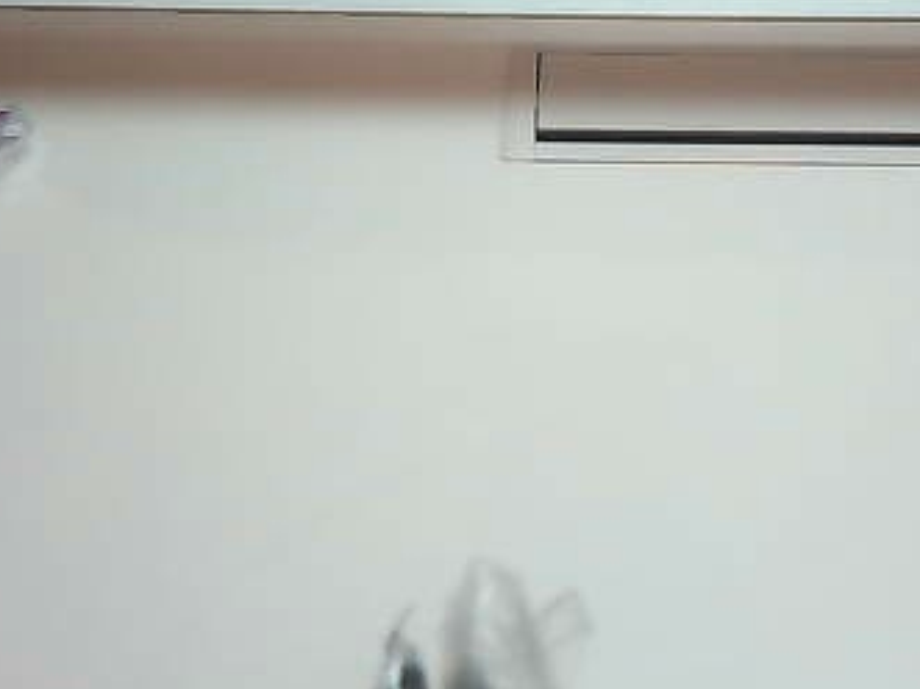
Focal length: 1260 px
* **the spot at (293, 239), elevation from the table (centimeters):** 0.0
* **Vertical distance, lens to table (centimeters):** 23.1
